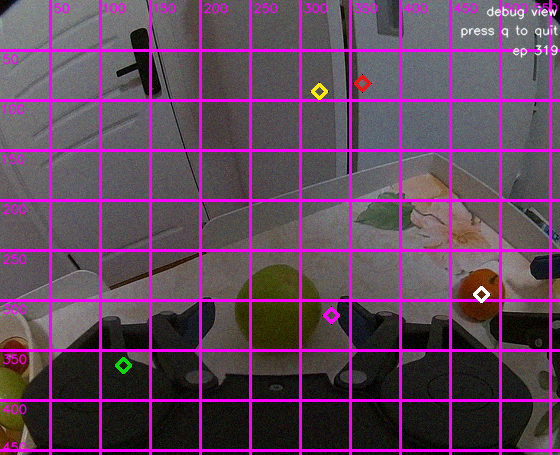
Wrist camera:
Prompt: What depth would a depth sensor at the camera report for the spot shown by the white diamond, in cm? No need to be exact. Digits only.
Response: 14

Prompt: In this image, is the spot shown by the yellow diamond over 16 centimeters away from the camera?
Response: yep

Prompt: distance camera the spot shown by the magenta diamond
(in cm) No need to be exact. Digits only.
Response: 17

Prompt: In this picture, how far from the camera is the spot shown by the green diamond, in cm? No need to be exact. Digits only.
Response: 6

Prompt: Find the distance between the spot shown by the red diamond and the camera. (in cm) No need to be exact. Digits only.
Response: 25

